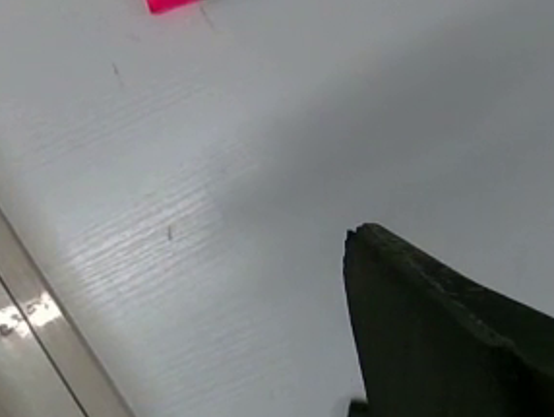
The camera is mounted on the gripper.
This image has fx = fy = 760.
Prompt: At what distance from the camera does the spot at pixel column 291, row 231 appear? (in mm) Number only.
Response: 458

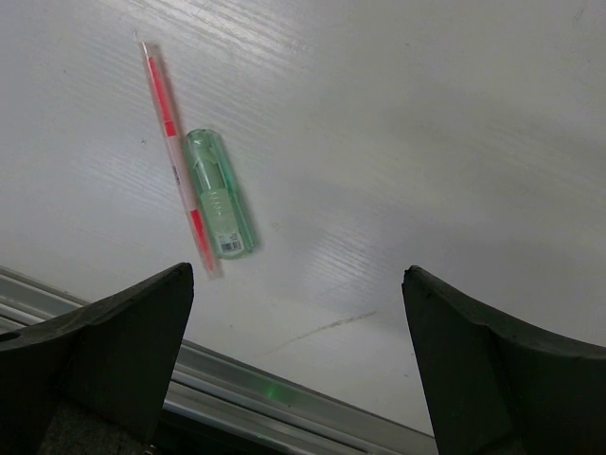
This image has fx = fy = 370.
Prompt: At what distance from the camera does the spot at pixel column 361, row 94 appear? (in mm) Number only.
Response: 213

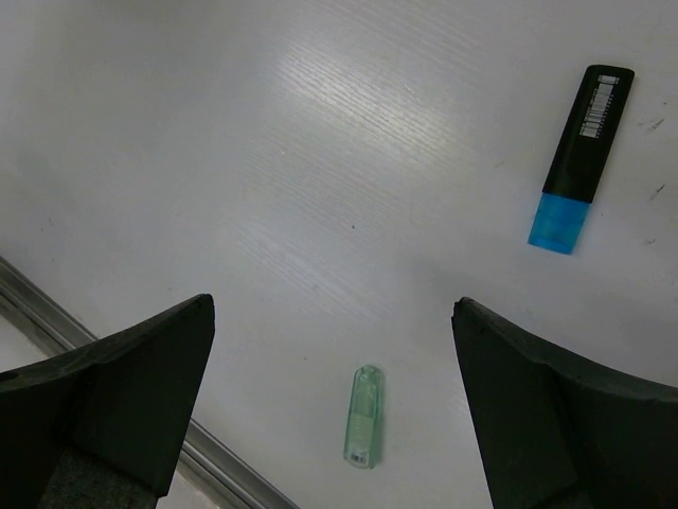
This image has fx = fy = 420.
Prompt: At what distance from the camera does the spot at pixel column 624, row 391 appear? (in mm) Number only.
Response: 67

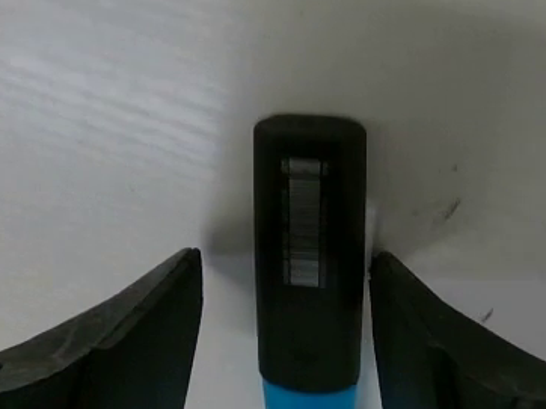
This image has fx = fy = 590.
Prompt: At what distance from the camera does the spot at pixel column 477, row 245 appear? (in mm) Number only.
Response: 139

